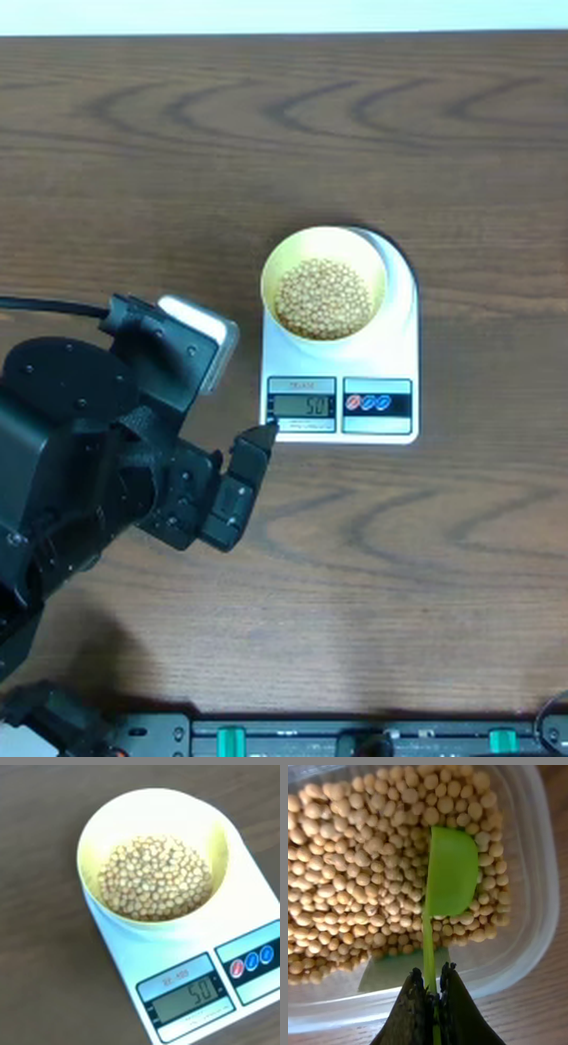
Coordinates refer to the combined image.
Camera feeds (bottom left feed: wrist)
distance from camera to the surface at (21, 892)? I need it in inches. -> Around 18.9 inches.
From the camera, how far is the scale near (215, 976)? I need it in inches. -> Around 16.3 inches.
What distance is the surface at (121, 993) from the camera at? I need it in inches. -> Around 17.0 inches.
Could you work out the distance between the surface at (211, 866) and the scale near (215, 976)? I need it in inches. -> Around 3.6 inches.
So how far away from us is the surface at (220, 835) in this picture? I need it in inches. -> Around 15.9 inches.
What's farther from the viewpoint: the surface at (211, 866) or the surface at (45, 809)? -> The surface at (45, 809).
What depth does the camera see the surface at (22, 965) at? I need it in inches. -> Around 17.7 inches.
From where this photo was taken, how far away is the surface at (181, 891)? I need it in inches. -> Around 16.5 inches.
